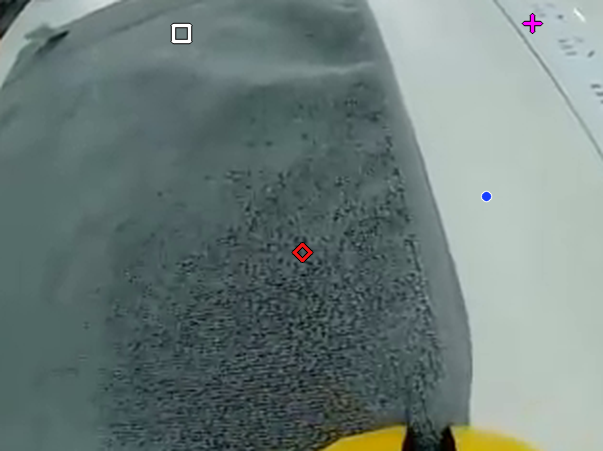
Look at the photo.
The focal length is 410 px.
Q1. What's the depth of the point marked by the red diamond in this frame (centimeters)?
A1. Approximately 14.4cm.

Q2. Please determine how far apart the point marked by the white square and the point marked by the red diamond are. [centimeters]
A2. Approximately 20.1cm.

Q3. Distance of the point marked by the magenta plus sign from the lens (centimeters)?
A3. Approximately 20.4cm.

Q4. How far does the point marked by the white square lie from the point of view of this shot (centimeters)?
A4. Approximately 25.4cm.

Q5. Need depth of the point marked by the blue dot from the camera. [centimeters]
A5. Approximately 15.1cm.

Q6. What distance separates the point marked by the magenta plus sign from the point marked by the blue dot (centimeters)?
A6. Approximately 14.6cm.

